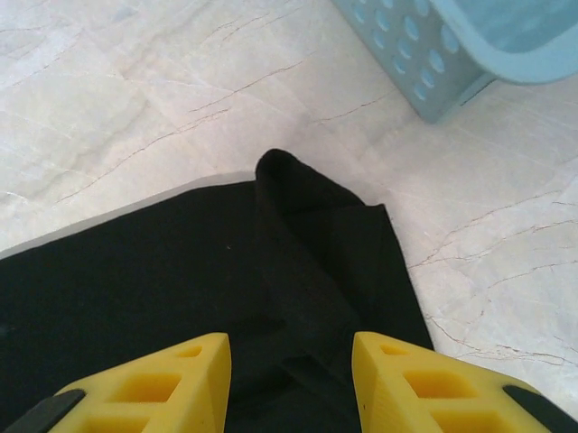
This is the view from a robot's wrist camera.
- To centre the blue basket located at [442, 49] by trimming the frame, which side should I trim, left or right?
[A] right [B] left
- [B]
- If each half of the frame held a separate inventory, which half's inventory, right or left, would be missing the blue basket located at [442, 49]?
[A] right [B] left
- [B]
